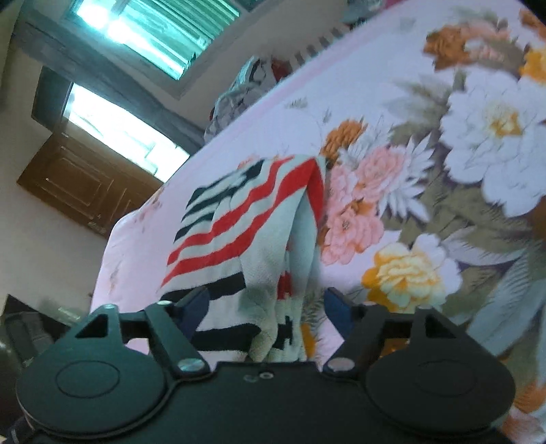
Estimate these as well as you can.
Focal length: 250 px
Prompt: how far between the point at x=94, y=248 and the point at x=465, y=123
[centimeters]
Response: Around 257.5 cm.

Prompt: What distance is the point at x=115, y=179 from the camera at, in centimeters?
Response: 227.1 cm or so.

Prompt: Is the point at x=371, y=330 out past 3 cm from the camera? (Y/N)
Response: Y

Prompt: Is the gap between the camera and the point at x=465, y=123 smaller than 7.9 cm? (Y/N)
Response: N

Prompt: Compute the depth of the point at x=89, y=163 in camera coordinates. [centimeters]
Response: It's about 207.0 cm away.

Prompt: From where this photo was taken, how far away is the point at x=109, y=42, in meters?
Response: The camera is 1.255 m from the point at x=109, y=42.

